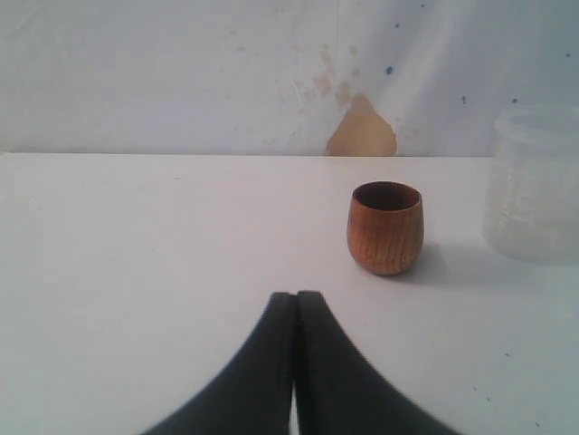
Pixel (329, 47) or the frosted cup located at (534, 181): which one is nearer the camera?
frosted cup located at (534, 181)
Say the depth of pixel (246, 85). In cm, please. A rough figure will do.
70
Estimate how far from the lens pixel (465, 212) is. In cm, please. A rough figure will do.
56
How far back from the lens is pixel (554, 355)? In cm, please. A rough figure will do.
35
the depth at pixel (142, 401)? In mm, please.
329
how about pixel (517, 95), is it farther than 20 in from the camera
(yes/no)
yes
